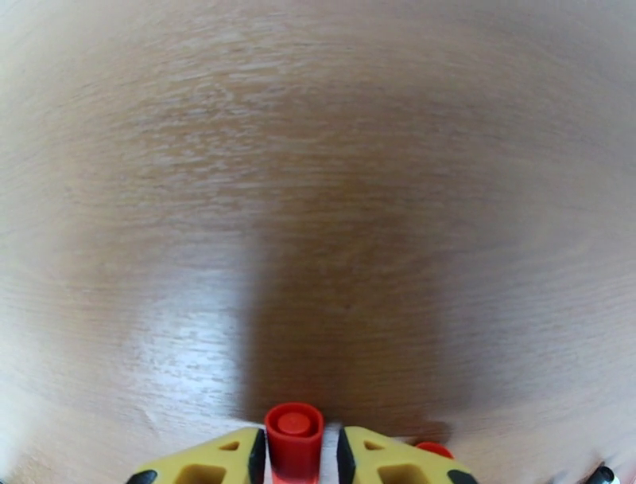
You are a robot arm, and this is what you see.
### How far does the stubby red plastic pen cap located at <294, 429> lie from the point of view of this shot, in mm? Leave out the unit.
80

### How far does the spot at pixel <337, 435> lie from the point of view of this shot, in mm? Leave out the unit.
97

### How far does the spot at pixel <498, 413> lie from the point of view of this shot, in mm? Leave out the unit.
91

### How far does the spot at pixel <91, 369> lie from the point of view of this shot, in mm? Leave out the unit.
101

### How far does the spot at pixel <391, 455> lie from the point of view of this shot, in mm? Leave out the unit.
69

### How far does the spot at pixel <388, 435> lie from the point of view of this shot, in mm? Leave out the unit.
96

